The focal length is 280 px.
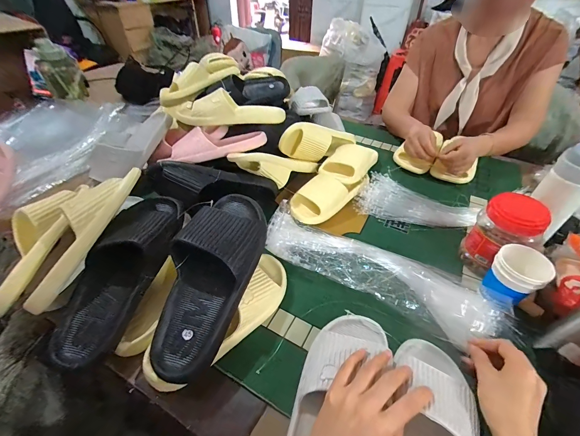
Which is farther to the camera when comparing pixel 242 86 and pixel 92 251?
pixel 242 86

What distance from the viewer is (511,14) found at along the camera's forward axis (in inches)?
30.11

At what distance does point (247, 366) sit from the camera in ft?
1.302

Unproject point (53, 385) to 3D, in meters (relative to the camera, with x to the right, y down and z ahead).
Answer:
(-0.435, 0.308, 0.518)

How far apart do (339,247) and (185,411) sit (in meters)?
0.347

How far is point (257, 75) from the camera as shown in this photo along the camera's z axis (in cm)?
93.0

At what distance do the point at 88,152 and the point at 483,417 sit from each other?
1.064m

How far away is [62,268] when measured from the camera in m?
0.394

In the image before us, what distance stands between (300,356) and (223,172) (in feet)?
1.214

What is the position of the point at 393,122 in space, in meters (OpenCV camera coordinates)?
(0.388, -0.360, 1.060)

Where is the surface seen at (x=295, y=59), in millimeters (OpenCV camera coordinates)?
(26, -729, 1299)

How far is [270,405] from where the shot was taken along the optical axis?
0.365 m

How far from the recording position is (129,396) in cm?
66.1

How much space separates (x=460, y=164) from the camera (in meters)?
0.700

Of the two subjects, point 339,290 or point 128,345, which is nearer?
point 128,345

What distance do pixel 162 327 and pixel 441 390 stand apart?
1.180ft

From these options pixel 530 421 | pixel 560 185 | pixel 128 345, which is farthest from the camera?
pixel 560 185

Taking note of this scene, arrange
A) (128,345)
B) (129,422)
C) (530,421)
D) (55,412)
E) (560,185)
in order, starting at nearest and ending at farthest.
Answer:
(530,421) → (128,345) → (560,185) → (55,412) → (129,422)

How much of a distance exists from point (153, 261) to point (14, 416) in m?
0.371

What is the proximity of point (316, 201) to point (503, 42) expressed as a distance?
0.754m

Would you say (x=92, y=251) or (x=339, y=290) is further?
(x=339, y=290)

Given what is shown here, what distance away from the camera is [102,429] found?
24.38 inches

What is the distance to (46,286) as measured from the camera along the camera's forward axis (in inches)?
15.10
